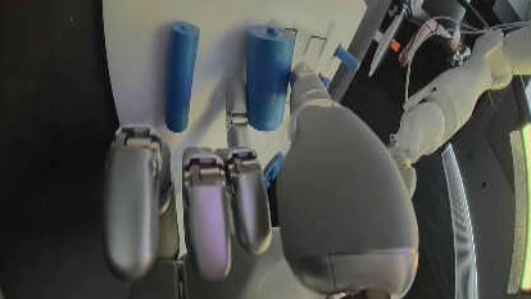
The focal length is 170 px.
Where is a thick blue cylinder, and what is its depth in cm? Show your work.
Position in the image: (182, 46)
Endpoints: (172, 130), (185, 23)
Span in pixels = √((185 - 172)² + (130 - 23)²) = 108 px
Physical span ≈ 4.8 cm
Depth = focal length × physical span / span in pixels = 170 × 4.8 / 108 = 7.6 cm
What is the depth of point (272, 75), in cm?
11.6
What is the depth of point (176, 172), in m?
0.14
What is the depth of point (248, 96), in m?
0.13
